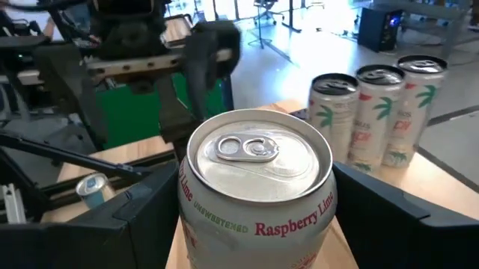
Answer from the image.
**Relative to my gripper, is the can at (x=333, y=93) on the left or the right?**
Right

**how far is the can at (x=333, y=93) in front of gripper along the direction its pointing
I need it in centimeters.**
17.5 cm

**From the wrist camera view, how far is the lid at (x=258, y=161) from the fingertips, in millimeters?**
25 mm

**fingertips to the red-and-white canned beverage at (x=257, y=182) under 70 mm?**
Yes

